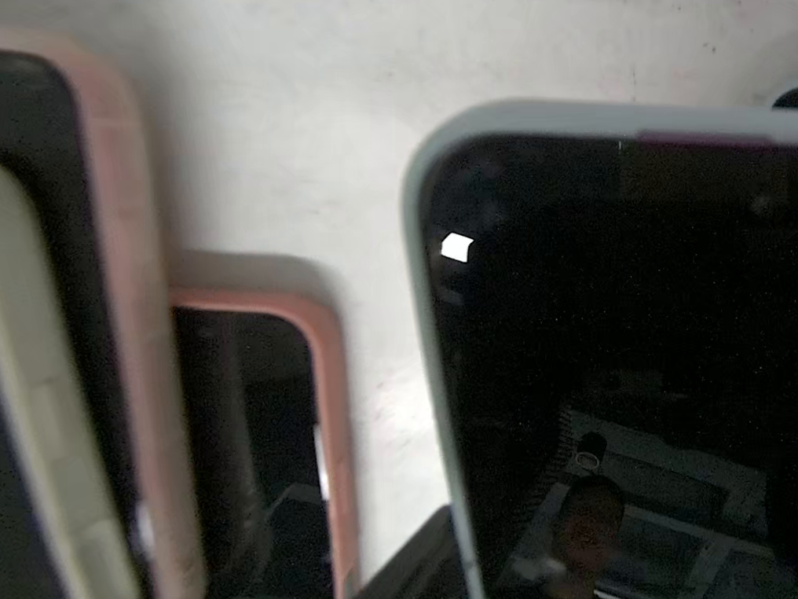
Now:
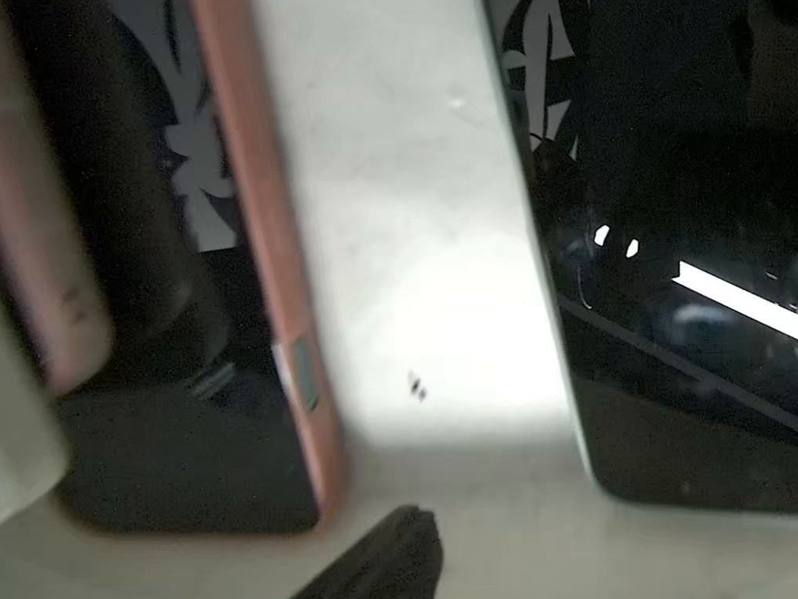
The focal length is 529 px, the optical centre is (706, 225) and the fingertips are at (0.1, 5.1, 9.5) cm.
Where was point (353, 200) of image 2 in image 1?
[401, 462]
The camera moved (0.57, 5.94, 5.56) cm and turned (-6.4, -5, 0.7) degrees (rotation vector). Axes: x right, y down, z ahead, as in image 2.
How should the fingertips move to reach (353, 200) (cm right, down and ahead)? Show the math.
Same point in image 1: (401, 462)
Lens distortion: small, but non-square pixels can throw off triangulation
Depth ≈ 13.2 cm
Right of the camera = (x - centre x) × depth / focal length = (353 - 706) × 13.2 / 529 = -8.8 cm
Down from the camera = (y - centre y) × depth / focal length = (200 - 225) × 13.2 / 529 = -0.6 cm
Offset = (right, down, depth) - fingertips = (-8.8, -0.6, 13.2) - (0.1, 5.1, 9.5) = (-8.9, -5.7, 3.7) cm
Between the fingers? no
